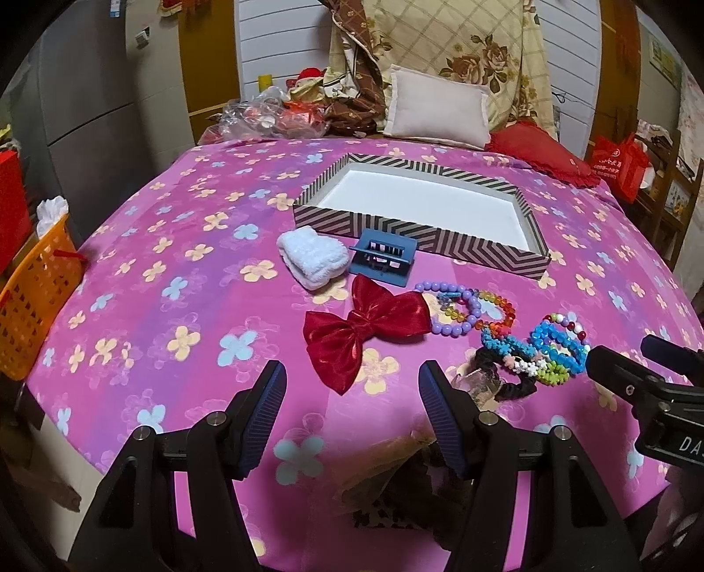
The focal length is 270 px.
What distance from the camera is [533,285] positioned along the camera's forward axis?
0.276 m

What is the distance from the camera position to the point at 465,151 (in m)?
0.637

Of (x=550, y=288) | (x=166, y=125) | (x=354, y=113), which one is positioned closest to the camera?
(x=550, y=288)

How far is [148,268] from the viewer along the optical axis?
307 mm

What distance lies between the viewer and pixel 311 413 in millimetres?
186

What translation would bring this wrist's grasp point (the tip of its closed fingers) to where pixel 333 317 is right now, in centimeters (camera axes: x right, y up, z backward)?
(-1.5, 1.7, -8.7)

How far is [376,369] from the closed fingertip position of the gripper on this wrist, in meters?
0.087

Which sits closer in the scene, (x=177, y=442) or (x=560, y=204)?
(x=177, y=442)

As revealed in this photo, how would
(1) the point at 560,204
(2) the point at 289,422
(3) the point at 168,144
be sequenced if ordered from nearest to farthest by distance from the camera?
(2) the point at 289,422
(1) the point at 560,204
(3) the point at 168,144

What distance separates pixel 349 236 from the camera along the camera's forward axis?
0.336 m

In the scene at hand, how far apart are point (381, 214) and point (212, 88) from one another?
1.291 m

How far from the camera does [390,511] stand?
5.12 inches

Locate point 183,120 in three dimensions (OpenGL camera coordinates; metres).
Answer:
(-0.941, 0.976, -1.052)

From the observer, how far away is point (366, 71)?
0.760m

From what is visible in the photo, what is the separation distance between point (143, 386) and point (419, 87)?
1182 millimetres

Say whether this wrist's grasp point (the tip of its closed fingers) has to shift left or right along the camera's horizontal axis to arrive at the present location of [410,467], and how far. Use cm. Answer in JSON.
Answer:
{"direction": "right", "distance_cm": 3.5}

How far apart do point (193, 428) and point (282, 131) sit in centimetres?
96.2

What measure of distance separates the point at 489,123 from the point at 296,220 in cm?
102.1

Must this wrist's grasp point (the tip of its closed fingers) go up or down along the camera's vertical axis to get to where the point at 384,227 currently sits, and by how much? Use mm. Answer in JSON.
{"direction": "up", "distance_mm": 114}

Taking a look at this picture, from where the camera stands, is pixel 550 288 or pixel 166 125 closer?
pixel 550 288

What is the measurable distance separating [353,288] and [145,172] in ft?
4.786

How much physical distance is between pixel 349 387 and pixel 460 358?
9.8 centimetres

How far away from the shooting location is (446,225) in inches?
14.03

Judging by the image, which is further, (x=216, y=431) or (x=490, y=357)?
(x=490, y=357)

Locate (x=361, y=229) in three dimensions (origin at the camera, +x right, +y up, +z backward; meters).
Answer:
(0.011, 0.080, -0.320)

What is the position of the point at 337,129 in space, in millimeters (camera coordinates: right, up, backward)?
(-56, 606, -851)

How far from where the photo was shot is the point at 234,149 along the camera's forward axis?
27.02 inches
